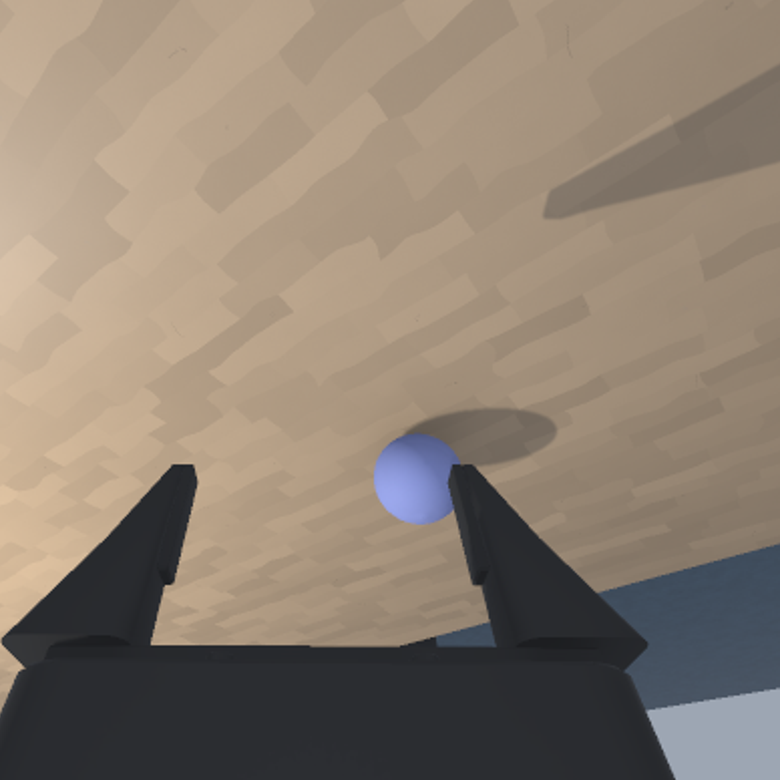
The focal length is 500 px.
> In the approach direction, what's the distance between the fingertips and the ball near x=415, y=479?
(a) 0.016 metres (b) 0.028 metres (c) 0.048 metres
c
> Along the gripper's pointing direction, how far is the fingertip plane from point x=686, y=342?
(a) 0.078 metres (b) 0.166 metres
a
> For this frame, decide whether the end effector is aligned with the ball near x=415, y=479 to within 0.04 metres.
(a) No (b) Yes
a
> Give me the range from the camera to point x=712, y=17.
(a) 0.265 metres (b) 0.061 metres (c) 0.127 metres
c
> Is the gripper currently to the right of point x=712, y=17, so that it must move left?
(a) Yes (b) No
b
> State the lateral offset of point x=686, y=342 with respect to the gripper tips.
(a) left by 0.144 metres (b) right by 0.144 metres
b
